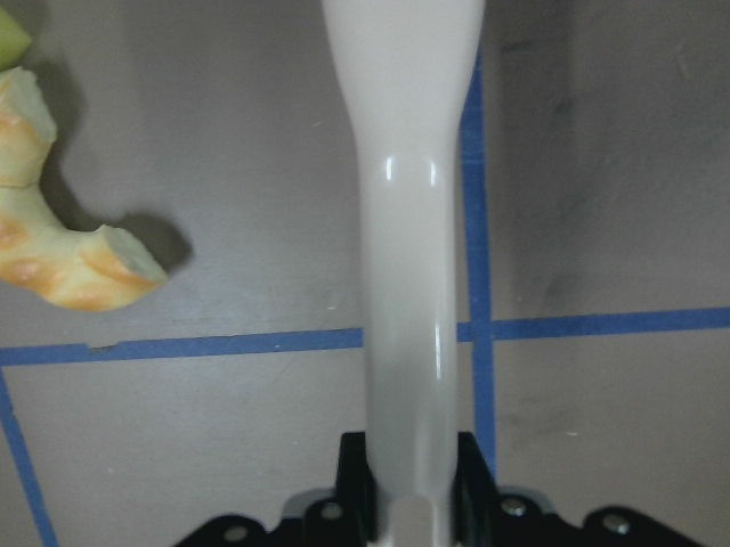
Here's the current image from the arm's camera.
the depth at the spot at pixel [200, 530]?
10.6 centimeters
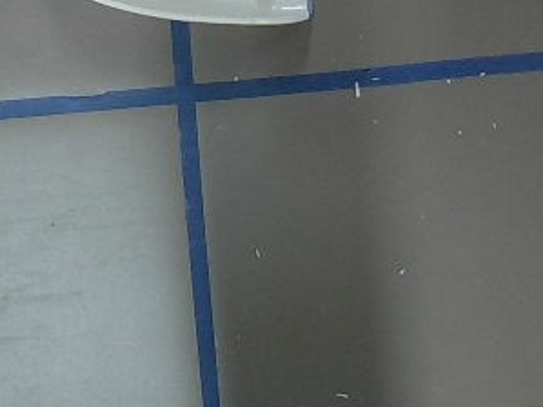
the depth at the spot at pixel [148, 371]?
47.6 centimeters
